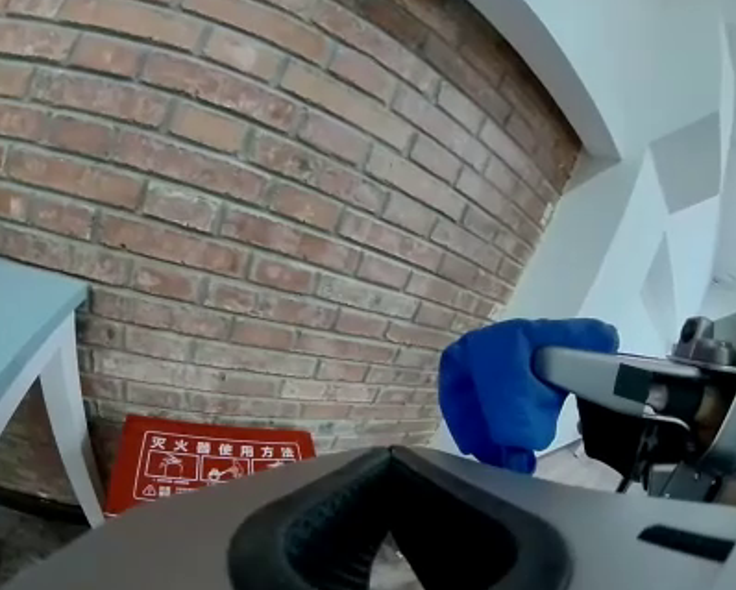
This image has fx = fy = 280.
How far back is the spot at (431, 344) relative to the red box at (204, 461), as seen by the camera? Answer in millimetres.
299 millimetres
How far back is the spot at (437, 285) relative to the cloth at (515, 389), as seen by the camera? Answer in millimetres.
466 millimetres
How far back is the spot at (500, 411) relative to the spot at (513, 479), as seen by the camera? Answer in millimetres.
95 millimetres
